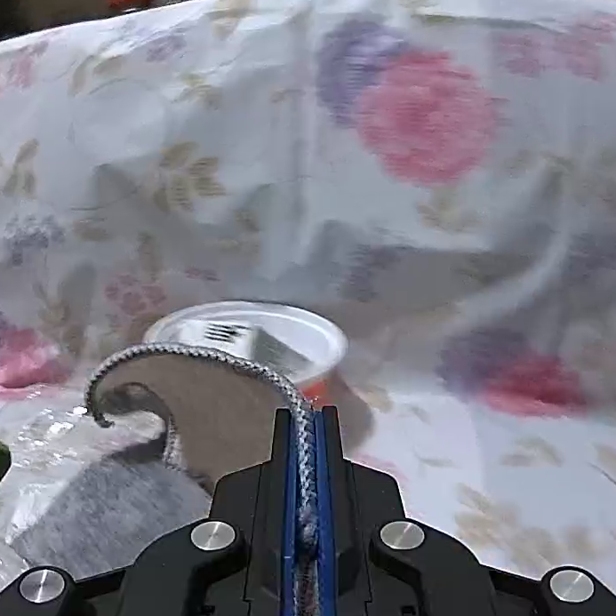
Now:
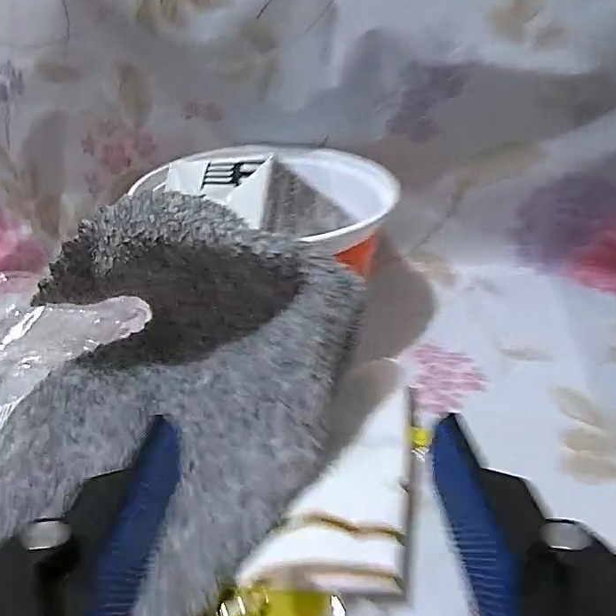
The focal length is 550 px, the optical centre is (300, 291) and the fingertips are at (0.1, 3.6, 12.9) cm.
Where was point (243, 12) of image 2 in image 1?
[236, 201]
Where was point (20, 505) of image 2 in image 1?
[79, 550]
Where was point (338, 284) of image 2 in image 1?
[304, 410]
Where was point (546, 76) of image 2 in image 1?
[461, 253]
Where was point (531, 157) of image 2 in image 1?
[450, 313]
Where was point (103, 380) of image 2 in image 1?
[130, 470]
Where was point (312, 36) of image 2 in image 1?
[286, 223]
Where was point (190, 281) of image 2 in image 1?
[198, 404]
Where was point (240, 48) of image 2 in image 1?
[233, 229]
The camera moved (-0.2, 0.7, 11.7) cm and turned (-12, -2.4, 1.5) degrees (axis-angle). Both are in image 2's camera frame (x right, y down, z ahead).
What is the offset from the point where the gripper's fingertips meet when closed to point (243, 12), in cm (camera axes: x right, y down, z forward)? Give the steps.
Same point in image 1: (236, 201)
Lens distortion: too large to triangulate
Depth ≈ 29.8 cm
Right of the camera ≈ -3.5 cm
Down from the camera ≈ -16.8 cm
Offset = (right, down, depth) − fingertips = (-3.5, -16.8, 29.8) − (0.1, 3.6, 12.9) = (-3.6, -20.4, 16.9) cm
Is that point where the fingertips would close? no
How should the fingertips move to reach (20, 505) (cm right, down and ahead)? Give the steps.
Same point in image 1: (79, 550)
Lens distortion: noticeable, but triangulation still works here
Corrected for the turn = (79, 550) rotated by (12, 2.4, -1.5) degrees = (125, 422)
Disparity in x = 125 − 20 = 105 px
Pixels from centre = 125 − 300 = -175 px
Depth = (focal length × move right − pixels from centre × move ahead) / disparity = (550 × (-0.2) − (-175) × 11.7) / 105 = (-110 − (-2047.5)) / 105 = 1937.5 / 105 = 18.5 cm
Right of the camera ≈ -11.1 cm
Down from the camera ≈ 8.5 cm
Offset = (right, down, depth) − fingertips = (-11.1, 8.5, 18.5) − (0.1, 3.6, 12.9) = (-11.2, 4.9, 5.6) cm
Is that point where the fingertips would close? no
